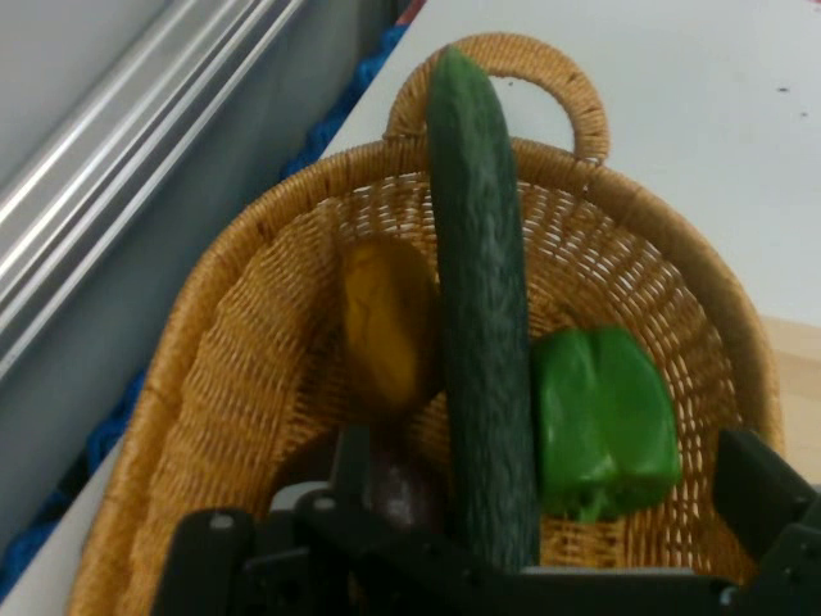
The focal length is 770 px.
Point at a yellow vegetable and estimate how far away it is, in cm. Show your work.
Location: (386, 327)
Edge pixels: (385, 233), (394, 419)
Apparent size = sqrt((394 - 385)^2 + (419 - 233)^2) = 186 px
True size ≈ 9.3 cm
Depth = focal length * true size / apparent size = 770 * 9.3 / 186 = 38.5 cm
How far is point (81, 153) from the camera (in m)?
0.53
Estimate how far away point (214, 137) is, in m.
0.67
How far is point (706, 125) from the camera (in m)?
0.51
